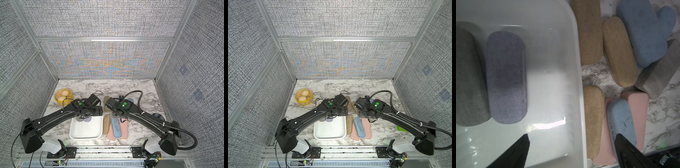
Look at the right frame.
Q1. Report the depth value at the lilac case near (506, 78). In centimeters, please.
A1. 16.1 cm

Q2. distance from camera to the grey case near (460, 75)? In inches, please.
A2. 5.8 in

